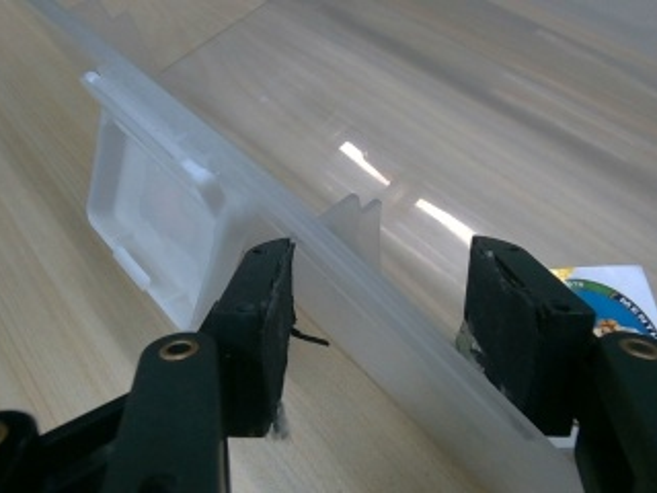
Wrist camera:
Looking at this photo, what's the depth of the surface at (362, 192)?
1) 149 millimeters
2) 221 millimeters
2) 221 millimeters
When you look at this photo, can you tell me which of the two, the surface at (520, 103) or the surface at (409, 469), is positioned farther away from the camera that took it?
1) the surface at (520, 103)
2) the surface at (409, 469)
1) the surface at (520, 103)
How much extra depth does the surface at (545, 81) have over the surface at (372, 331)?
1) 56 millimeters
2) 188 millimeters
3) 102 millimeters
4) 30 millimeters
1) 56 millimeters
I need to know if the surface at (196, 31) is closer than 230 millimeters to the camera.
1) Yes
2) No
2) No
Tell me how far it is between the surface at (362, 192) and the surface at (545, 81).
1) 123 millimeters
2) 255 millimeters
1) 123 millimeters
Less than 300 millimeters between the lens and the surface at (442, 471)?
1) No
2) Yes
2) Yes
